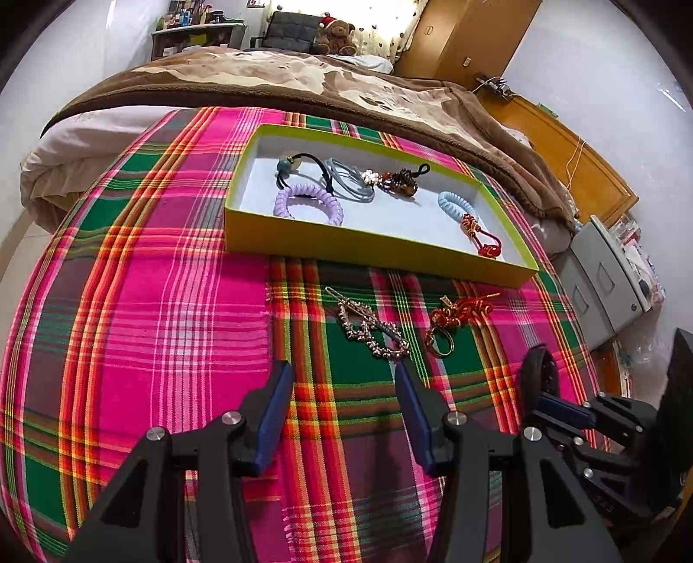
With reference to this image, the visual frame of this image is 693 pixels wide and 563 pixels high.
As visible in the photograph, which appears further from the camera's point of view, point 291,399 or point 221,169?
point 221,169

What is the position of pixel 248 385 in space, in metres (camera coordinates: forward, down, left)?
(0.120, 0.043, 0.046)

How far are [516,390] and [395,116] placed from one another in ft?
2.569

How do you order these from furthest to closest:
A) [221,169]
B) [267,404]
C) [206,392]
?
[221,169]
[206,392]
[267,404]

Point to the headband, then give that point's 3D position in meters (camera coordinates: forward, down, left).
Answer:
(537,368), at (0.157, 0.053, -0.148)

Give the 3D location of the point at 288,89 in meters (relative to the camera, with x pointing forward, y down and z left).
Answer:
(0.403, -0.414, 0.108)

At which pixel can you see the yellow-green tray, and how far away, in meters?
[368,251], 0.171 meters

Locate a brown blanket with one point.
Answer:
[303, 82]

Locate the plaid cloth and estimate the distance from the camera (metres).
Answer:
(152, 303), 0.123 metres

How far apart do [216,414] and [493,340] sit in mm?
198

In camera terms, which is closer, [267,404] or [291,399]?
[267,404]

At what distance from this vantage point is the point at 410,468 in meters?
0.118

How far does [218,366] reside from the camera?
12.0cm

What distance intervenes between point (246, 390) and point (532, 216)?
853 mm

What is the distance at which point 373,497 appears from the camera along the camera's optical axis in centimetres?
10.4

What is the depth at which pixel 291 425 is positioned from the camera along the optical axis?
116 millimetres

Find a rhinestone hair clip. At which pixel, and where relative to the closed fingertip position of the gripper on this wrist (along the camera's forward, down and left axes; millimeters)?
(373, 331), offset (29, -15, -19)

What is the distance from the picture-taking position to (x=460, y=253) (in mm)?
178

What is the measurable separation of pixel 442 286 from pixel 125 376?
0.720ft

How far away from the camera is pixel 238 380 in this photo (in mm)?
119

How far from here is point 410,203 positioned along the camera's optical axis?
0.827 ft

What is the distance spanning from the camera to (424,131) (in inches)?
18.96
